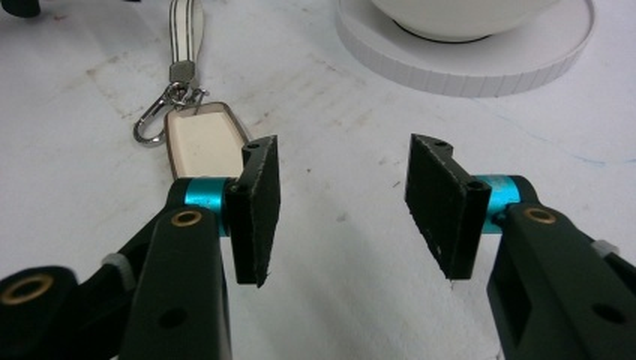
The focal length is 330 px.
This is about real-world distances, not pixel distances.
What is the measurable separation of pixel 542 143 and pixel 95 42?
12.21 inches

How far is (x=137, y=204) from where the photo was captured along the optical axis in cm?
16.4

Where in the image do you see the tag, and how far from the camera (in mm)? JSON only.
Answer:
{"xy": [203, 138], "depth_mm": 183}

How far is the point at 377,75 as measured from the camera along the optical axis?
8.09 inches

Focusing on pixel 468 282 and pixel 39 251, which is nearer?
pixel 468 282

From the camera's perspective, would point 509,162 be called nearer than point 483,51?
Yes

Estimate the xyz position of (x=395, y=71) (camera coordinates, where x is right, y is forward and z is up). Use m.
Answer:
(0.047, 0.197, 0.065)

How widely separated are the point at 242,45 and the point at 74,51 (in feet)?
0.425

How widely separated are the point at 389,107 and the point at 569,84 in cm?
10.7

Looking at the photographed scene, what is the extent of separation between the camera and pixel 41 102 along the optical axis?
214 millimetres

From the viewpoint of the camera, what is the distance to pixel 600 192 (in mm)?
151

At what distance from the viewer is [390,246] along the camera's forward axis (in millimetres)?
144

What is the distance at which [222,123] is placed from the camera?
18.9 centimetres

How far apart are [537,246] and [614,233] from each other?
115mm

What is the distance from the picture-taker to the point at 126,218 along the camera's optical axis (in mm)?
161

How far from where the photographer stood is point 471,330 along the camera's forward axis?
0.404 feet

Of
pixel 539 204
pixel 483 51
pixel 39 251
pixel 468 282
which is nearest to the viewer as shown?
pixel 539 204

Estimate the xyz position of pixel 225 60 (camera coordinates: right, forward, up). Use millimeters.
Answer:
(-63, 224, 82)
